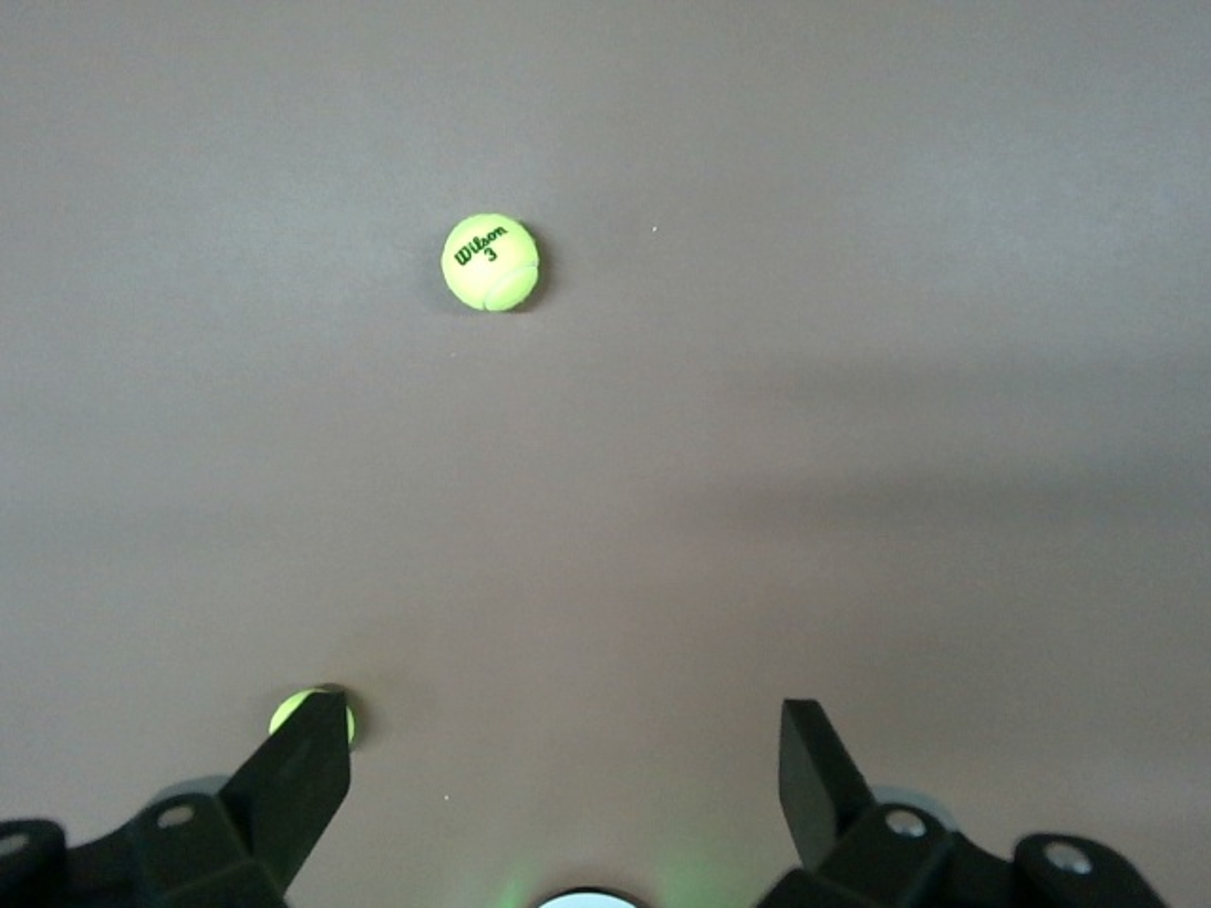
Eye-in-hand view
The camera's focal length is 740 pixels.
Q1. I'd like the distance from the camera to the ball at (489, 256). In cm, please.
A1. 50.2 cm.

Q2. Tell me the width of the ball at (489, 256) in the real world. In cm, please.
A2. 6.7 cm.

